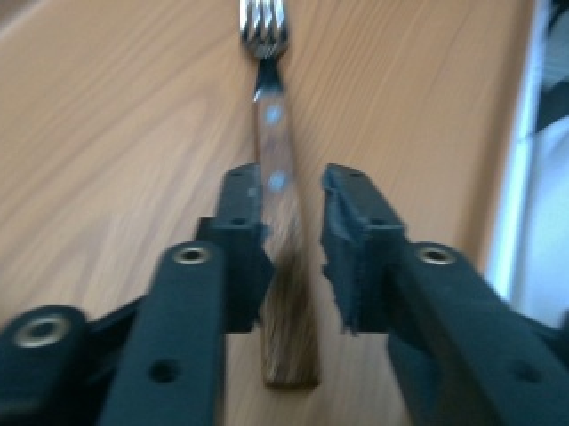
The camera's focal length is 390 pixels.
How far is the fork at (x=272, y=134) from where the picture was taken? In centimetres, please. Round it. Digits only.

15

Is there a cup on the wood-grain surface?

No, there is no cup.

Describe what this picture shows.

A dark robot gripper is positioned around the brown handle of a fork lying on a wood-grain surface.

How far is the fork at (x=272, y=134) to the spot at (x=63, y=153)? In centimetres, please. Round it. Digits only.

9

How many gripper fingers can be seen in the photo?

There are two gripper fingers.

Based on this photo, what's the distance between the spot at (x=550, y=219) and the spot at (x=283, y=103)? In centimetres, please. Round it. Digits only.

11

